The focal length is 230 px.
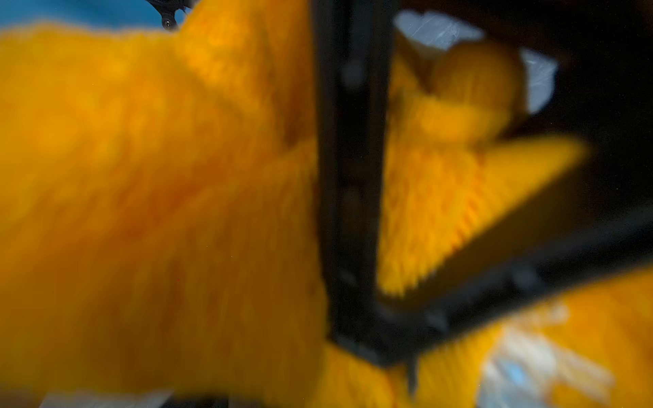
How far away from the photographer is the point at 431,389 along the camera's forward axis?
0.06 meters

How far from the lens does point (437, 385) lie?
0.06 m

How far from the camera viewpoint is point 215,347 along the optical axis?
52 mm

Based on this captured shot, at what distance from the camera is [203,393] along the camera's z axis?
67 millimetres

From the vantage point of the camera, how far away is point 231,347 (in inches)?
2.08

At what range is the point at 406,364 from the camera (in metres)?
0.06

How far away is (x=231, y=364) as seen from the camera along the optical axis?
2.08 inches

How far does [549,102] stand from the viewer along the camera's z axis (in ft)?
0.16

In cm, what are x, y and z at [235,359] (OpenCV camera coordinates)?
(-2.0, 3.5, 5.3)

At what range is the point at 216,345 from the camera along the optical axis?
51 millimetres
